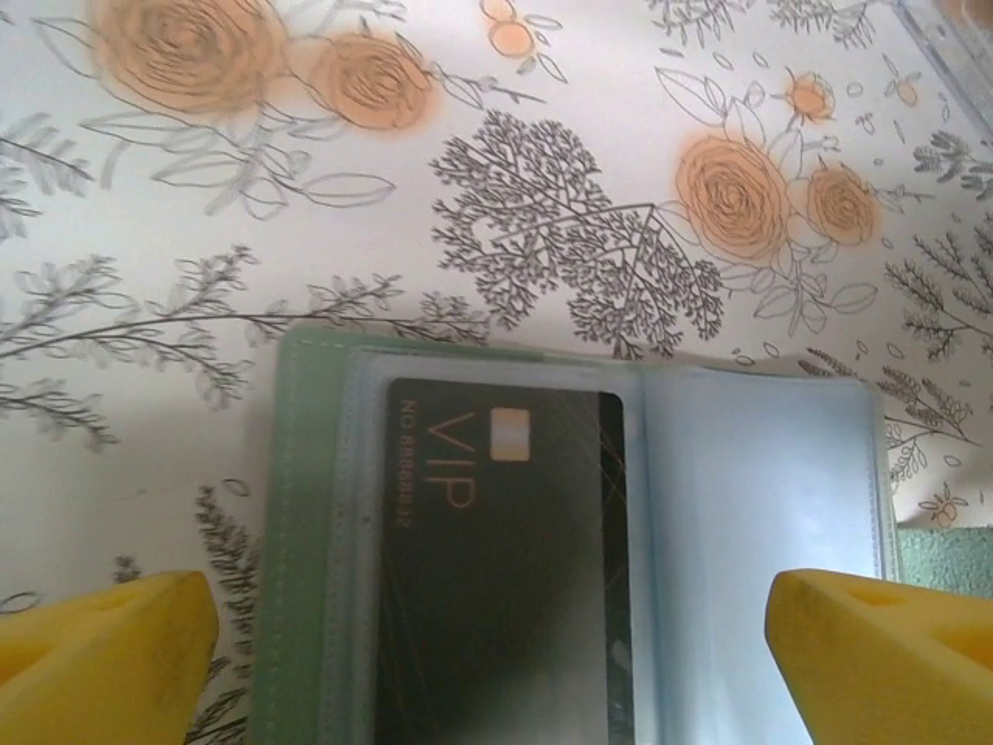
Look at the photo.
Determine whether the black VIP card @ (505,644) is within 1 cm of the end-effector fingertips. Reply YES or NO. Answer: NO
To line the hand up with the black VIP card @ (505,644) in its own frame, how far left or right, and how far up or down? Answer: left: 0.1 cm; down: 2.8 cm
